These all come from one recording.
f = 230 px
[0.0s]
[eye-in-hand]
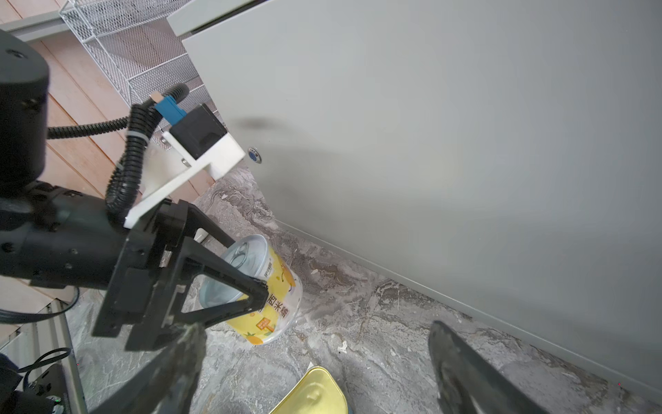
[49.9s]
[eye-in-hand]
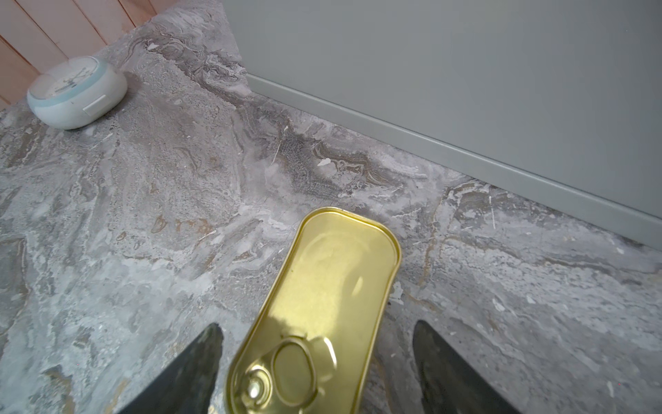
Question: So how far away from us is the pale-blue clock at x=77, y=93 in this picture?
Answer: 0.273 m

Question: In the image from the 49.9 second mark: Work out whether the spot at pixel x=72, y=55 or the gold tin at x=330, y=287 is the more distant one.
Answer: The spot at pixel x=72, y=55

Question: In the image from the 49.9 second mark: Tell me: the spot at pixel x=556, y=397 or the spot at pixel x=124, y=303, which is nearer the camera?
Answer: The spot at pixel x=556, y=397

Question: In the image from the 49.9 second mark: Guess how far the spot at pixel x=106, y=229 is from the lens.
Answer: 0.208 m

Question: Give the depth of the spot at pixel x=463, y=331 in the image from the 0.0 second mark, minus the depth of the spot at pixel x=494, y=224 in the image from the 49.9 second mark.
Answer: 0.105 m

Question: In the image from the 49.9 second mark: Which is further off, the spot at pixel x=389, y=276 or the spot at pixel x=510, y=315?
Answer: The spot at pixel x=510, y=315

